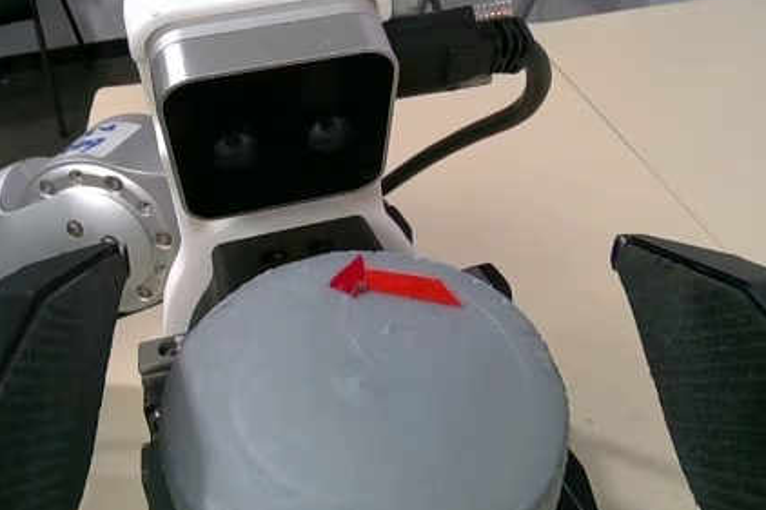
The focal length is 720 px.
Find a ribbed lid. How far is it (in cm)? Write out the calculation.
Position in the image: (369, 443)
Edges: (164, 441), (567, 441)
Size in pixels = 567 − 164 = 403 px
Physical size ≈ 4.3 cm
Depth = focal length × physical size ÷ size in pixels = 720 × 4.3 ÷ 403 = 7.7 cm
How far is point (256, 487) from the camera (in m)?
0.07
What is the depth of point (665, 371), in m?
0.09
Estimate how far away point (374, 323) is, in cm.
8.2
